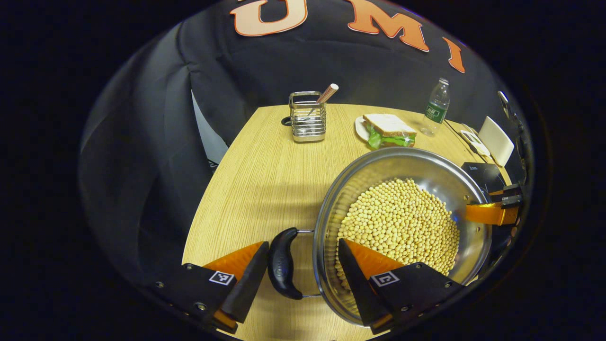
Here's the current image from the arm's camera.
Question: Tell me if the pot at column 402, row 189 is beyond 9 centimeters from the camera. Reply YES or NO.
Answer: YES

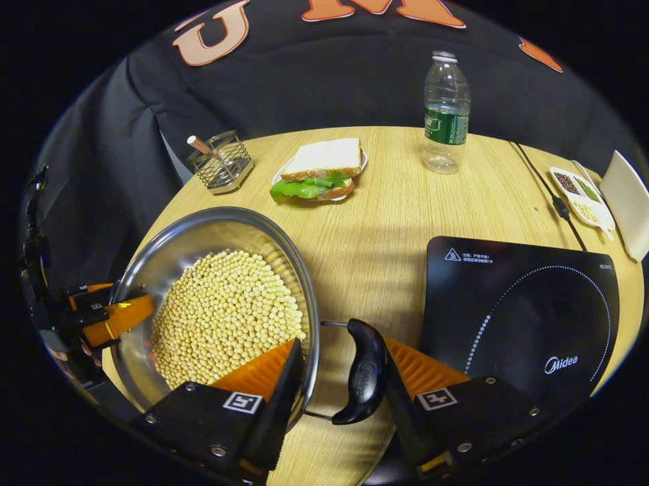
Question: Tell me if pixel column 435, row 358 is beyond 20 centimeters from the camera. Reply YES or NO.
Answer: NO

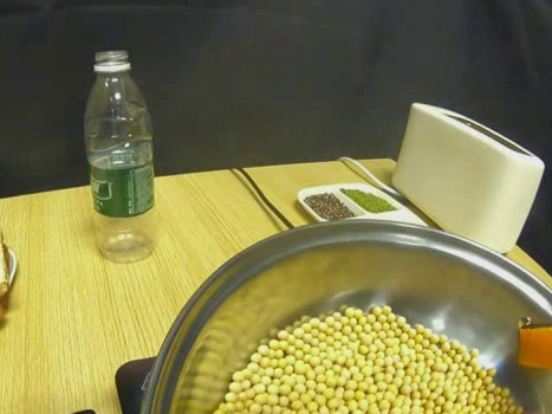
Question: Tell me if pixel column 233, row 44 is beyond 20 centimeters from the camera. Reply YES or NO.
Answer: YES

